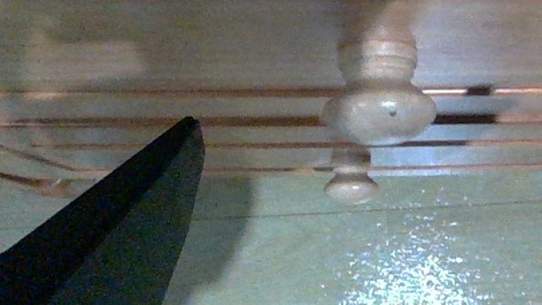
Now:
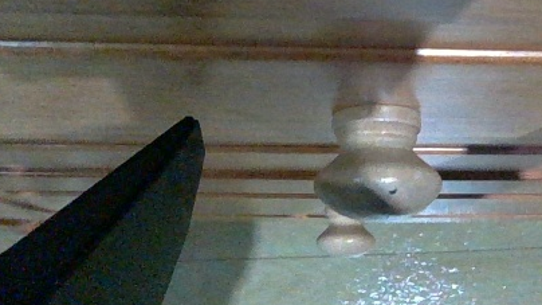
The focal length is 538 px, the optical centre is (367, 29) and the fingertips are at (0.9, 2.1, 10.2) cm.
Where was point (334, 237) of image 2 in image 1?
[340, 184]
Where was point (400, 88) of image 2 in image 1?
[396, 22]
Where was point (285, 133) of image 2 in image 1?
[291, 75]
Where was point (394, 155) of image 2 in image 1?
[393, 84]
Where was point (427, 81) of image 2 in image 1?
[419, 15]
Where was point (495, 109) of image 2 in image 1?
[484, 45]
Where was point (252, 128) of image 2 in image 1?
[260, 70]
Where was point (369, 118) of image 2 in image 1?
[370, 52]
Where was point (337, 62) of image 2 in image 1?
[337, 2]
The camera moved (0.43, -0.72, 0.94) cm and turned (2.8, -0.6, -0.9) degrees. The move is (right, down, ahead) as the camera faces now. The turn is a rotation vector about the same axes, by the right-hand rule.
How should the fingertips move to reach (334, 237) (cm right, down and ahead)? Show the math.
In image 1: (340, 184)
Lens distortion: small
With the camera's turn undone = (340, 184) rotated by (-2.8, 0.6, 0.9) degrees = (343, 212)
Shift in y = 212 - 237 = -25 px
Pixels from centre = 212 - 29 = 183 px
Depth = (focal length * move down - pixels from centre * move ahead) / shift = (538 * (-0.72) - 183 * 0.94) / (-25) = (-387.36 - 172.02) / (-25) = -559.38 / (-25) = 22.4 cm
Right of the camera = (x - centre x) * depth / focal length = (334 - 367) * 22.4 / 538 = -1.4 cm
Down from the camera = (y - centre y) * depth / focal length = (237 - 29) * 22.4 / 538 = 8.7 cm
From the fingertips = (right, down, depth) - fingertips = (-1.4, 8.7, 22.4) - (0.9, 2.1, 10.2) = (-2.3, 6.6, 12.2) cm
If I closed now, would that point be between the fingertips? no
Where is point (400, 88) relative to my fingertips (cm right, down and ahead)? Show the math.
In image 1: (396, 22)
Lens distortion: small
With the camera's turn undone = (396, 22) rotated by (-2.8, 0.6, 0.9) degrees = (402, 49)
Shift in y = 49 - 88 = -39 px
Pixels from centre = 49 - 29 = 20 px
Depth = (focal length * move down - pixels from centre * move ahead) / shift = (538 * (-0.72) - 20 * 0.94) / (-39) = (-387.36 - 18.8) / (-39) = -406.16 / (-39) = 10.4 cm
Right of the camera = (x - centre x) * depth / focal length = (400 - 367) * 10.4 / 538 = 0.6 cm
Down from the camera = (y - centre y) * depth / focal length = (88 - 29) * 10.4 / 538 = 1.1 cm
From the fingertips = (right, down, depth) - fingertips = (0.6, 1.1, 10.4) - (0.9, 2.1, 10.2) = (-0.3, -1.0, 0.2) cm
If I closed now, would that point be between the fingertips? maybe
